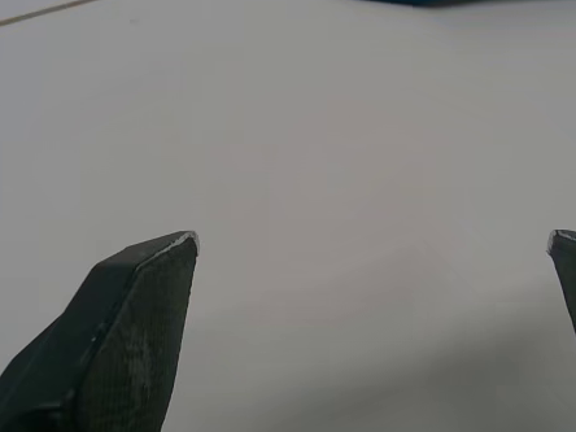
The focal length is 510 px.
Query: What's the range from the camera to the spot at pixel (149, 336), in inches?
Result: 3.0 inches
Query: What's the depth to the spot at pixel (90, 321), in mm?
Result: 66 millimetres
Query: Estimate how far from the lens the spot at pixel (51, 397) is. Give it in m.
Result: 0.058 metres
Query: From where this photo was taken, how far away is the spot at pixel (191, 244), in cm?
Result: 10.1 centimetres
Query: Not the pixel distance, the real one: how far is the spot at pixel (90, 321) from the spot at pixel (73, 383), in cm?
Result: 0.9 centimetres
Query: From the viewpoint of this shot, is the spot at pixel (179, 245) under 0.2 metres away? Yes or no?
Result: yes
